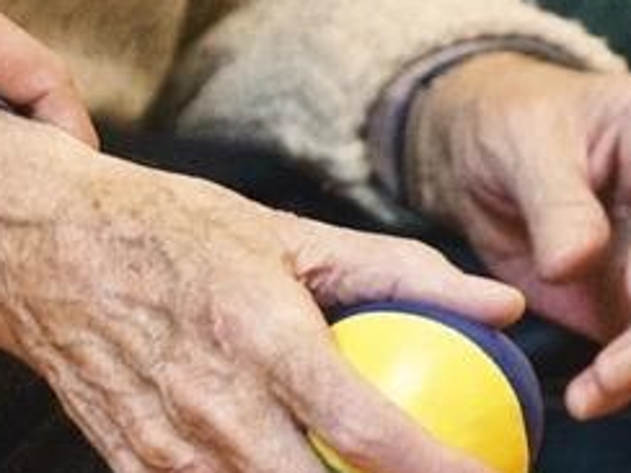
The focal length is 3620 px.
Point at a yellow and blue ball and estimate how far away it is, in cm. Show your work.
Position in the image: (440, 391)
Opposite edges: (334, 316), (534, 456)
Size in pixels = √((534 − 334)² + (456 − 316)²) = 244 px
True size ≈ 6.5 cm
Depth = focal length × true size / size in pixels = 3620 × 6.5 / 244 = 96.4 cm
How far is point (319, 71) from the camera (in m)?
1.257
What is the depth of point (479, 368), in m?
0.971
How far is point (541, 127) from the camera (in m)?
1.173
